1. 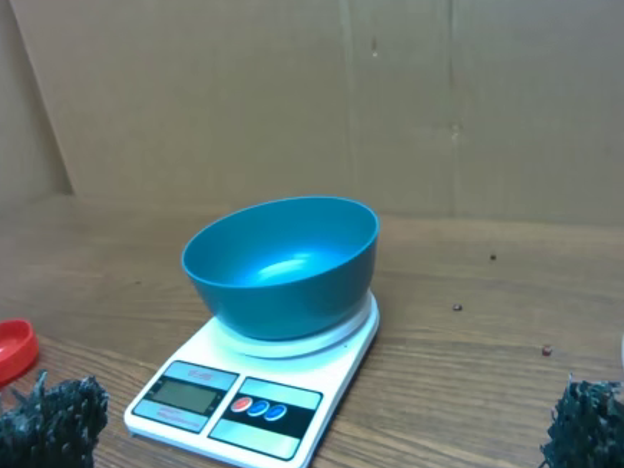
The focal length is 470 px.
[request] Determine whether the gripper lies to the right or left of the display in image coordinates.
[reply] right
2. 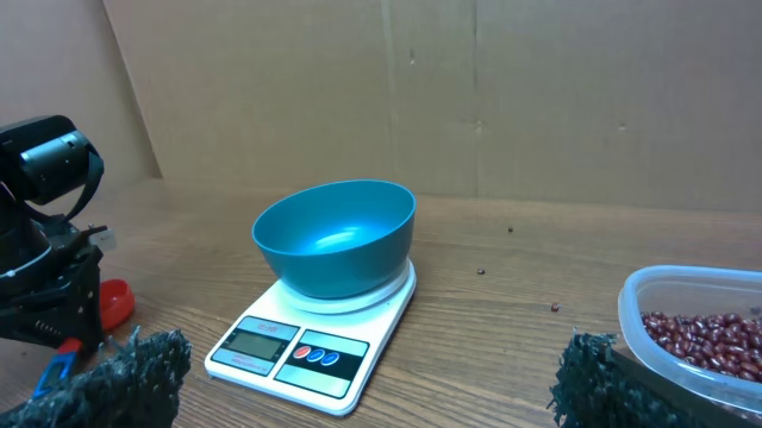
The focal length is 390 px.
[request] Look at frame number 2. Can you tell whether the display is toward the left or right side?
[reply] left
